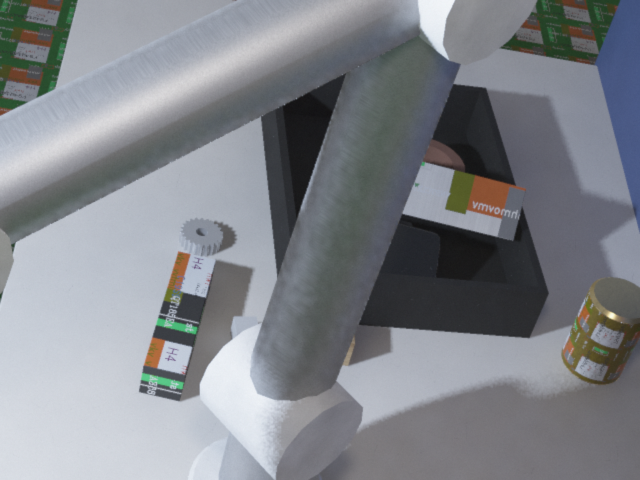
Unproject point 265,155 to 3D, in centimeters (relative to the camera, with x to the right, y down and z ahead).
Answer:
(-7.1, -10.9, 180.2)

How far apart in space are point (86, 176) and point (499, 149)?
3.172 feet

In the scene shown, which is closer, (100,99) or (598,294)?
(100,99)

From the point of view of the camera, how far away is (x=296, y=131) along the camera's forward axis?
185.5cm

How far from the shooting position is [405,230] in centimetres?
164.0

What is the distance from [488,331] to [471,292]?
71 mm

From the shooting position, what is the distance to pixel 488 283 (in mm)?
1593

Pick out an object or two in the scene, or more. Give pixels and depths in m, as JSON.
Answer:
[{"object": "box", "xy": [465, 201], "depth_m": 1.640}, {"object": "gear", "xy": [200, 237], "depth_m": 1.639}]

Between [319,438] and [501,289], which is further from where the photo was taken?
[501,289]

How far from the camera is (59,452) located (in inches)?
54.51

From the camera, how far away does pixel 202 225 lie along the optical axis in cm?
165.6

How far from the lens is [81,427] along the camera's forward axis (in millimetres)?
1414

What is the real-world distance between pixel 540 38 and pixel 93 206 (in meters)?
2.473

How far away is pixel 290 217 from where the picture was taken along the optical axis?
160.9 centimetres

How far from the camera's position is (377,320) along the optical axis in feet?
5.268

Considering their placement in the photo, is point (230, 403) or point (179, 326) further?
point (179, 326)

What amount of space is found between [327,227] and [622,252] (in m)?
0.796

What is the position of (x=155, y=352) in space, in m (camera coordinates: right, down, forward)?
(-0.172, 0.117, 1.453)
